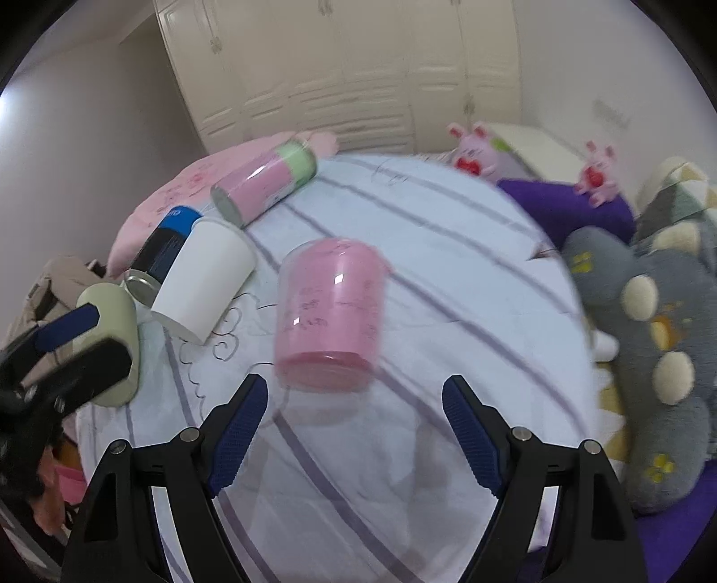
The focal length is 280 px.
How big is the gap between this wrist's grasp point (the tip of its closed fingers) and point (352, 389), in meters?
0.023

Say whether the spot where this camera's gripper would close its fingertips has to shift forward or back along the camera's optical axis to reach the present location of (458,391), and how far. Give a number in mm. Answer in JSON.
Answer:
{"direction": "back", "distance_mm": 32}

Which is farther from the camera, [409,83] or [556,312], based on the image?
[409,83]

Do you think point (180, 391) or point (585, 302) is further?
point (585, 302)

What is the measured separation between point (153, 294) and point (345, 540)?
10.33 inches

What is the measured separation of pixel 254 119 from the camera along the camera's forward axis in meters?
1.547

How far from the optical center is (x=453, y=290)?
0.185m

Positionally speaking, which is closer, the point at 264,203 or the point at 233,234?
the point at 233,234

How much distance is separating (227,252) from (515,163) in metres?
1.137

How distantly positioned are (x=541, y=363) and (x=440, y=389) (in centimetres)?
6.7

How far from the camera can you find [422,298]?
18.6cm

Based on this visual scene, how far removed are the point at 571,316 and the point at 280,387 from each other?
0.208 meters

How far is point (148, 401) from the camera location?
172mm

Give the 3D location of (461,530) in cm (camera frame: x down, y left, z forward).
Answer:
(10.6, -5.2, 9.2)

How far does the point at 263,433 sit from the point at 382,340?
3.66 inches

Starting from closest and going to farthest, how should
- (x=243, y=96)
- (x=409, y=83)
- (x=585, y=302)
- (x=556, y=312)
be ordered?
(x=556, y=312)
(x=585, y=302)
(x=409, y=83)
(x=243, y=96)

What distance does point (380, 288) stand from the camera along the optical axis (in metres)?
0.147

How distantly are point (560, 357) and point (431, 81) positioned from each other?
6.152 feet

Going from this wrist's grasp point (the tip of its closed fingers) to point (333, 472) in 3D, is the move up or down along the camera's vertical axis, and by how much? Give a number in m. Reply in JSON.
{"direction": "down", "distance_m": 0.049}

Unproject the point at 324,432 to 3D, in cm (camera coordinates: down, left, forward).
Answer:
(6.9, 1.6, 14.1)

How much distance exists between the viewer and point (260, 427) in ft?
0.488

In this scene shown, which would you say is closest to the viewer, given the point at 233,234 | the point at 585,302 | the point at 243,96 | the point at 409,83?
the point at 233,234

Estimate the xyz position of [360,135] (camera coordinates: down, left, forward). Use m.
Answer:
(-1.169, -0.048, 1.628)

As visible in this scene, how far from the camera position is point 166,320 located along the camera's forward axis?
0.565ft

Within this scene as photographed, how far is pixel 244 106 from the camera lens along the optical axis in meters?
1.461

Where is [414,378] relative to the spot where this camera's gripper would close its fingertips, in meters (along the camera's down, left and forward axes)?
(0.003, -0.034, 0.022)

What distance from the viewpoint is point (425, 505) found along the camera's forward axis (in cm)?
10.5
